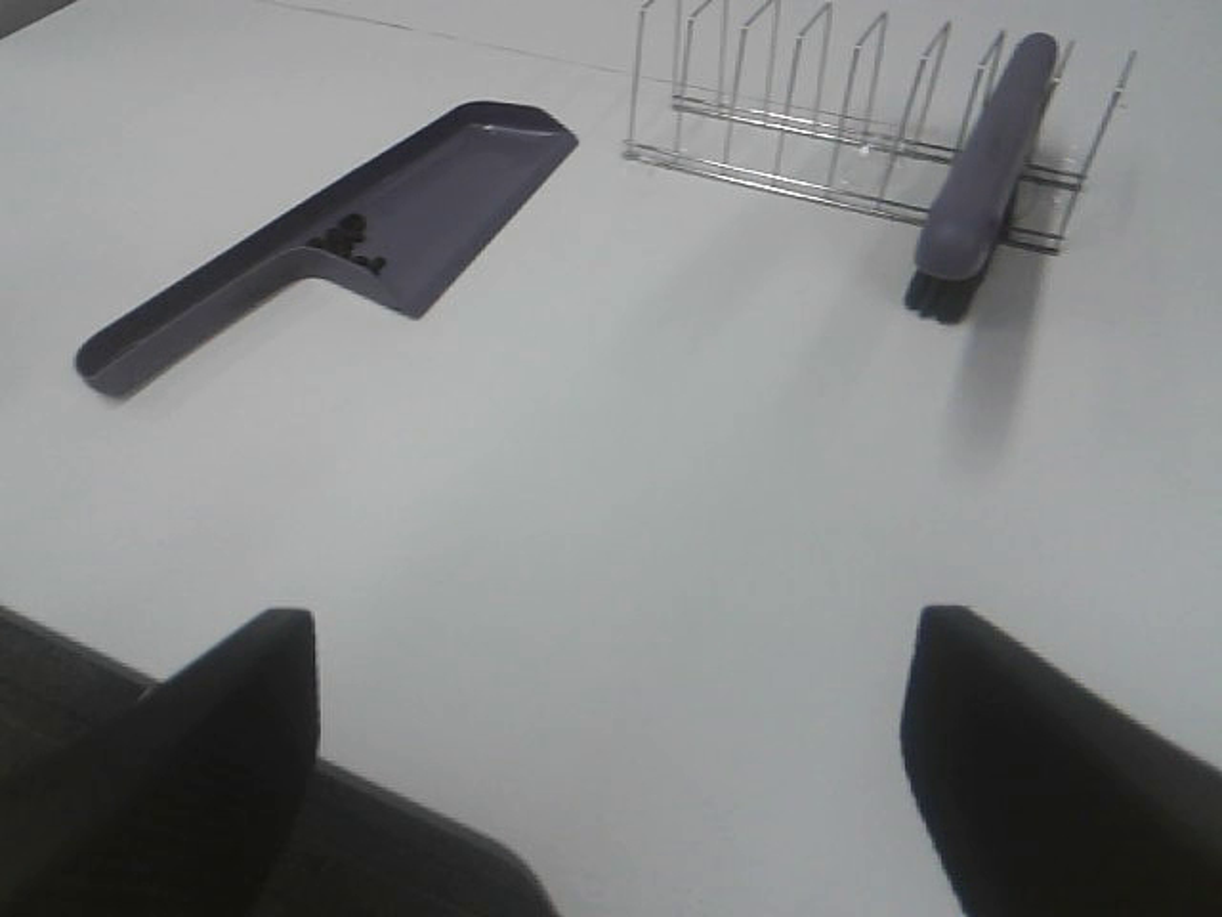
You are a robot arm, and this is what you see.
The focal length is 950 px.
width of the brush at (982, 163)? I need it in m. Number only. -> 0.035
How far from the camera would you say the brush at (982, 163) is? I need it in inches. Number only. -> 18.3
